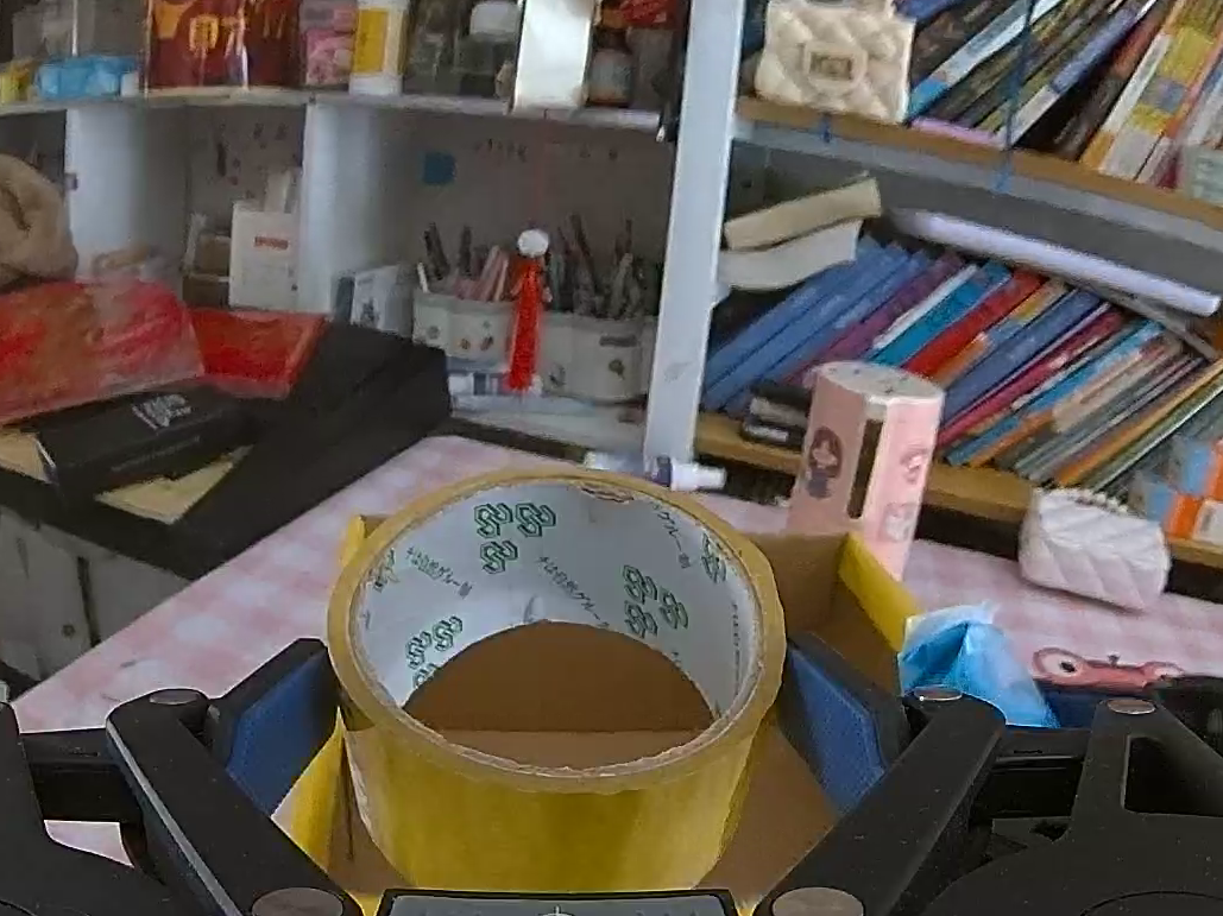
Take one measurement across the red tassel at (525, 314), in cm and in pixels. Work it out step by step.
True size ≈ 14.3 cm
Edge pixels: (518, 393), (534, 228)
Apparent size = √((534 − 518)² + (393 − 228)²) = 166 px
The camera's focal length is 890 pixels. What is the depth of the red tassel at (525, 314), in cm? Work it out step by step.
Depth = focal length × true size ÷ apparent size = 890 × 14.3 ÷ 166 = 76.7 cm
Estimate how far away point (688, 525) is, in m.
0.159
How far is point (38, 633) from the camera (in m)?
1.169
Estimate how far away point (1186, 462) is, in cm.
63.6
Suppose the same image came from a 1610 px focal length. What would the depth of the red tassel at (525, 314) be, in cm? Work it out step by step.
Depth = focal length × true size ÷ apparent size = 1610 × 14.3 ÷ 166 = 138.7 cm
